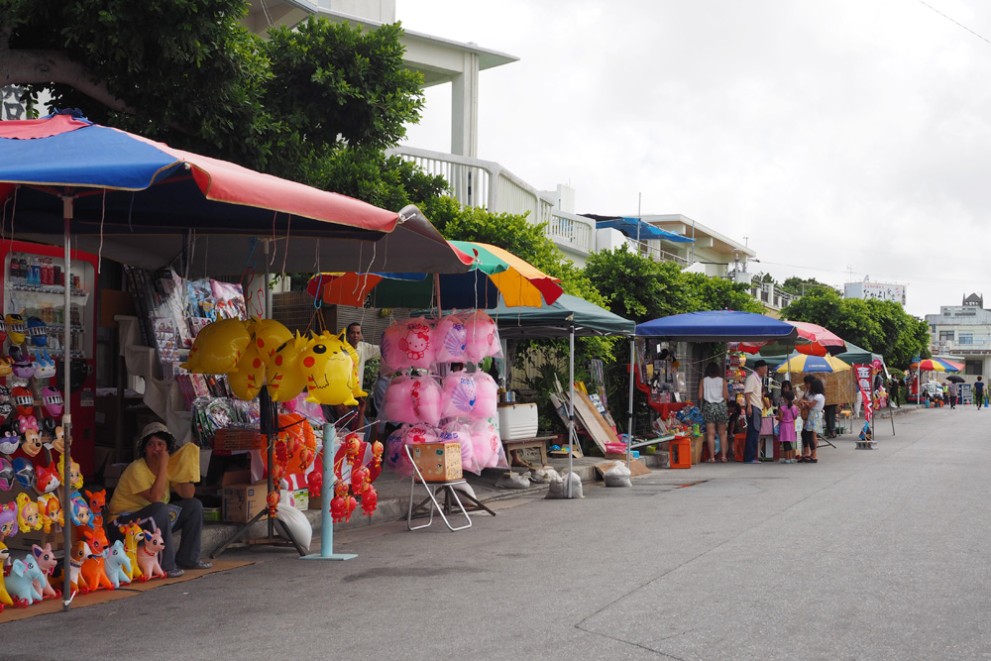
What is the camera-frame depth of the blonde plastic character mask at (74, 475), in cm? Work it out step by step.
Edge pixels: (63, 456), (72, 490)
Real span across the line of sight ~ 25.2 cm
Span in pixels = sqrt((72 - 63)**2 + (490 - 456)**2) = 35 px
Focal length ~ 940 px
Depth = focal length * real span / span in pixels = 940 * 25.2 / 35 = 676.8 cm
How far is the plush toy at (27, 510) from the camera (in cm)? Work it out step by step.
Edge pixels: (21, 492), (31, 530)
Real span across the line of sight ~ 26.7 cm
Span in pixels = sqrt((31 - 21)**2 + (530 - 492)**2) = 39 px
Depth = focal length * real span / span in pixels = 940 * 26.7 / 39 = 643.5 cm
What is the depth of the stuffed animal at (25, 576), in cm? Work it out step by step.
Edge pixels: (28, 554), (28, 604)
Real span across the line of sight ~ 32.8 cm
Span in pixels = 604 - 554 = 50 px
Depth = focal length * real span / span in pixels = 940 * 32.8 / 50 = 616.6 cm
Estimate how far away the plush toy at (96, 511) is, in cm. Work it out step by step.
Edge pixels: (95, 492), (96, 528)
Real span across the line of sight ~ 25.9 cm
Span in pixels = sqrt((96 - 95)**2 + (528 - 492)**2) = 36 px
Depth = focal length * real span / span in pixels = 940 * 25.9 / 36 = 676.3 cm
